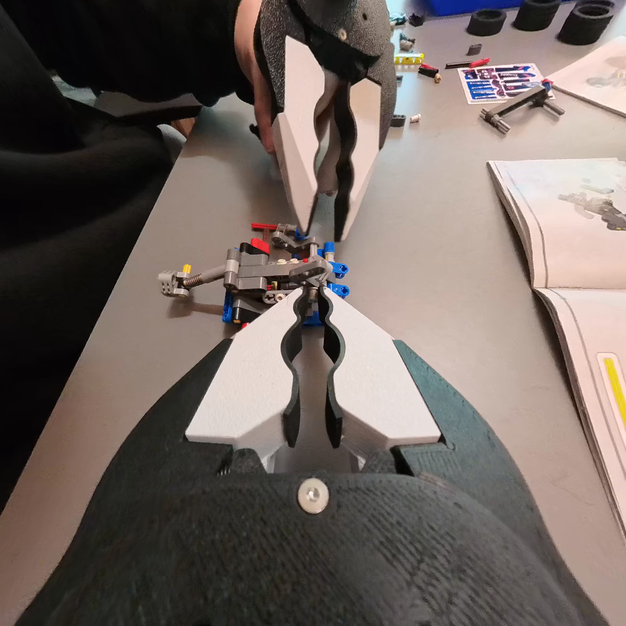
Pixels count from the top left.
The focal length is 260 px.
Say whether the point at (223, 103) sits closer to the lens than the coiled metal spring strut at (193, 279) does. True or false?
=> False.
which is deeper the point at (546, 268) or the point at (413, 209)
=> The point at (413, 209).
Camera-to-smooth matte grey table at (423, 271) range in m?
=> Approx. 0.192 metres.
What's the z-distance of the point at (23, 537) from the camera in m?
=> Approx. 0.138 metres.
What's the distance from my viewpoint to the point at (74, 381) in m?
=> Approx. 0.175 metres.
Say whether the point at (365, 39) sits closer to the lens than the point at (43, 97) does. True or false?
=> True.
